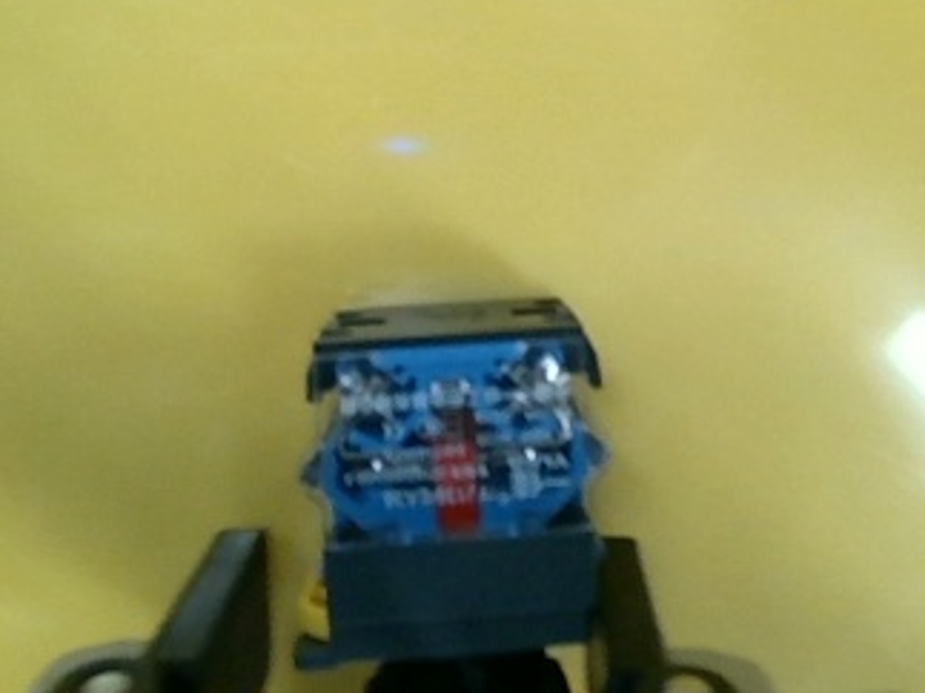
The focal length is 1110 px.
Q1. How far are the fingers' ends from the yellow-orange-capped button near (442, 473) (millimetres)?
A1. It measures 43 millimetres.

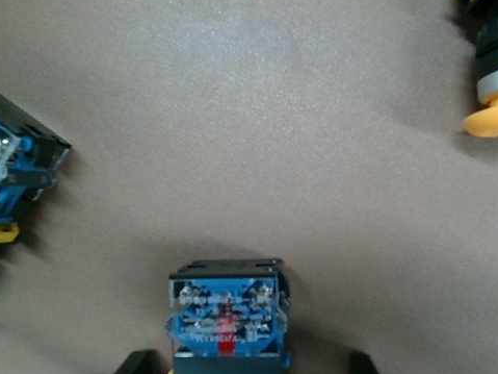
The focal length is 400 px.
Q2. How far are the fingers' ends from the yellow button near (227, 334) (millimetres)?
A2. It measures 55 millimetres.

